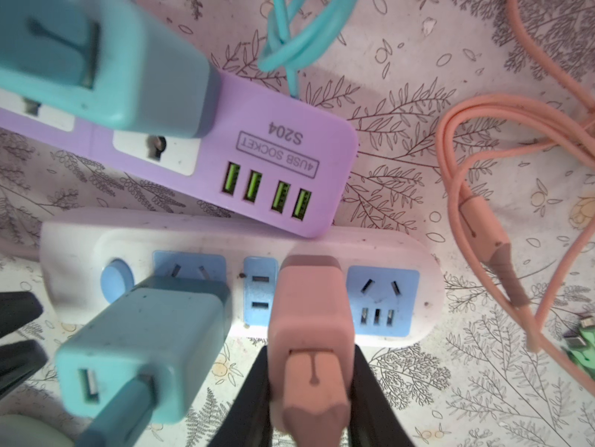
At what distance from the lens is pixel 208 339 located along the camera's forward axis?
0.306 ft

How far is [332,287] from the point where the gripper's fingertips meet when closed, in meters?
0.031

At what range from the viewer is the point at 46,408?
187mm

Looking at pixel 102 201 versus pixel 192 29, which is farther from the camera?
pixel 102 201

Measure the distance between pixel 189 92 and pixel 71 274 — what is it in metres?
0.103

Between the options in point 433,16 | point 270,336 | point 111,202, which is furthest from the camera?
point 111,202

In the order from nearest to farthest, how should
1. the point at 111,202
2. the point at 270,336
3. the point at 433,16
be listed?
the point at 270,336 → the point at 433,16 → the point at 111,202

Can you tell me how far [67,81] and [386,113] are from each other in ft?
0.388

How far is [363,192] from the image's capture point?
13.4cm

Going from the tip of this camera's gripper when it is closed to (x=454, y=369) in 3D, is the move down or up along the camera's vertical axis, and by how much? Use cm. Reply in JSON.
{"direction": "down", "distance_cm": 4.1}

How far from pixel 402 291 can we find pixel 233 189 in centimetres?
8.9

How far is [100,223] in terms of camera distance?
11.9cm

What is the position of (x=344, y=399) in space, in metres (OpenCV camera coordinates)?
(0.011, 0.039, 0.059)

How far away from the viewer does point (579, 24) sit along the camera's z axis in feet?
0.353

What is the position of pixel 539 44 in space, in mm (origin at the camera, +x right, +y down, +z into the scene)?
(115, -80, 111)

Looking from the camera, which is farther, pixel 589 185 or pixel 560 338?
pixel 560 338

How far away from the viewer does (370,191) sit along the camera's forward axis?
0.134 metres

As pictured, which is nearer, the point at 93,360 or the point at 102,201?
the point at 93,360

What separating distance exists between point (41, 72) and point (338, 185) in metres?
0.086

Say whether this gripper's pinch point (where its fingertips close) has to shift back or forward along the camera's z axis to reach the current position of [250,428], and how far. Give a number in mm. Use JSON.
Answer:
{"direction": "back", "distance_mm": 33}

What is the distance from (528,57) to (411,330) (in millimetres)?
136

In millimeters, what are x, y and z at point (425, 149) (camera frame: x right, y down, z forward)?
(67, -36, 126)

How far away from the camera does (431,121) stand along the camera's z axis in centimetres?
12.3

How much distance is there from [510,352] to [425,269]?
10.4 centimetres

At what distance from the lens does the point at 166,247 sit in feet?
0.387

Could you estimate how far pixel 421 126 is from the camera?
124 mm

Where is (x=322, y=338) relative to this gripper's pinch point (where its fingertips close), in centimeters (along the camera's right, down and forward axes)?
(0.3, -1.8, -2.5)
